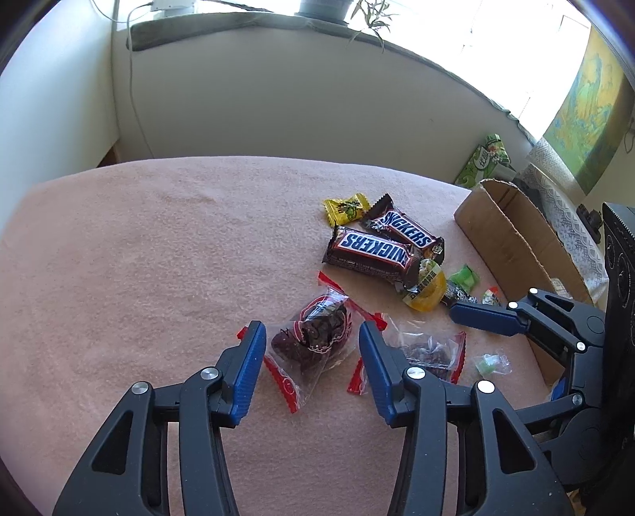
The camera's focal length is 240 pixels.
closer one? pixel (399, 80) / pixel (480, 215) pixel (480, 215)
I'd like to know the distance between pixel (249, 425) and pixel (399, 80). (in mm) 747 millimeters
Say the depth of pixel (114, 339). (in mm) 111 millimeters
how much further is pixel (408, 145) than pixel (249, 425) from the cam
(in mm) 579 millimeters
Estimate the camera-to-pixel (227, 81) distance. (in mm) 428 millimeters
